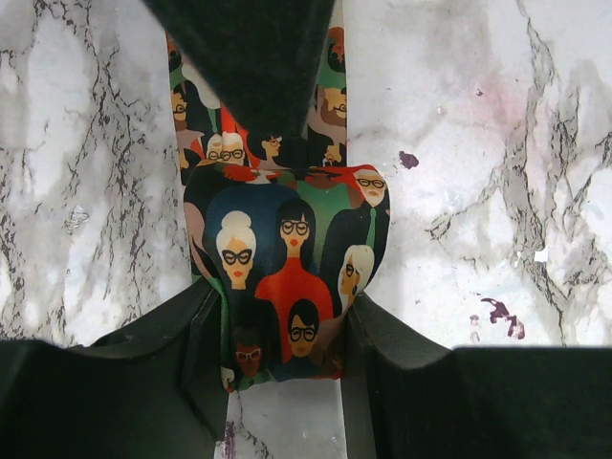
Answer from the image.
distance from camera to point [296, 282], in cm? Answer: 9.9 cm.
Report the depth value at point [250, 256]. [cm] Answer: 9.8 cm.
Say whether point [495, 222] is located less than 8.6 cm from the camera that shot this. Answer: No.
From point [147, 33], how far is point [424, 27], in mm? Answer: 126 mm.
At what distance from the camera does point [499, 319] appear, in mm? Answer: 166 mm.
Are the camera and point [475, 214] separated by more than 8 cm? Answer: Yes.
